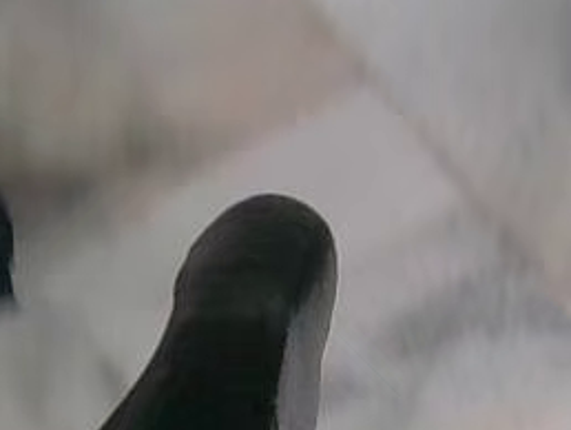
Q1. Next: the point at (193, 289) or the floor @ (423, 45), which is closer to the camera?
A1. The point at (193, 289)

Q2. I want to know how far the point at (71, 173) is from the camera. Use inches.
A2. Roughly 24.9 inches

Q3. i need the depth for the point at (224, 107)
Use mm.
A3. Roughly 595 millimetres

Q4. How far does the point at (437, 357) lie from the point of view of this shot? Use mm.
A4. Roughly 622 millimetres

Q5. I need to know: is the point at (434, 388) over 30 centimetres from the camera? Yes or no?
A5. Yes

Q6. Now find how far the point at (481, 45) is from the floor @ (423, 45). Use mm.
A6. Roughly 37 millimetres

